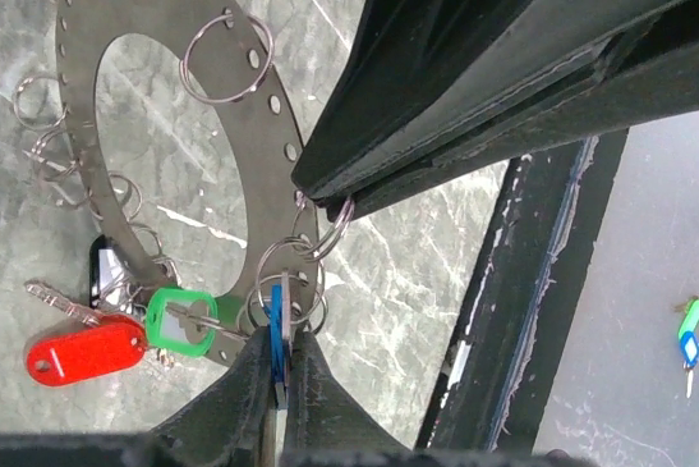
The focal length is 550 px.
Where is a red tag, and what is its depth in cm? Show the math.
Position in the image: (81, 355)
Edges: (79, 331), (94, 376)
Apparent span = √((94 - 79)² + (376 - 331)²) = 47 px
Actual span ≈ 2.0 cm
Distance = focal length · actual span / apparent span = 550 · 2.0 / 47 = 23.4 cm
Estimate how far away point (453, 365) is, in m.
0.38
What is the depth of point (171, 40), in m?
0.14
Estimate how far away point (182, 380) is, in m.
0.27
